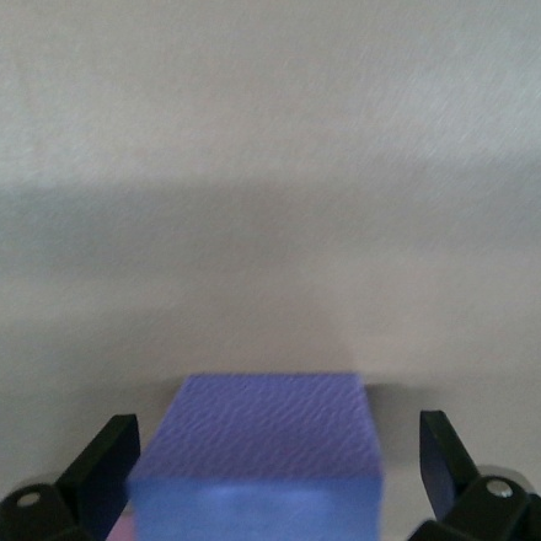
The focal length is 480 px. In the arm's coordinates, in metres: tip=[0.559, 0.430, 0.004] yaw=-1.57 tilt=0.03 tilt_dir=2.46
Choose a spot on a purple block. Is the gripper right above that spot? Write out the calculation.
Purple block: pixel (256, 459)
Spot straight below the gripper: (280, 420)
Offset right in the picture ≈ -0.003 m
Offset up in the picture ≈ 0.010 m, after correcting for the viewing angle (in raw pixels, the point is below the landing spot)
Picture right, in the arm's axes = (cos(yaw), sin(yaw)) = (cos(-1.57), sin(-1.57)) = (0.001, -1.000)
Picture up, in the arm's axes = (-sin(yaw), cos(yaw)) = (1.000, 0.001)
Move = offset right × picture right + offset up × picture up = -0.003 × (0.001, -1.000) + 0.010 × (1.000, 0.001) = (0.010, 0.003) m
Goal = tip + move = (0.559, 0.430) + (0.010, 0.003) = (0.569, 0.433) m
Length of the move = √(0.010² + 0.003²) = 0.010 m
Lined up (within 0.02 m)? 0.010 < 0.02, so yes
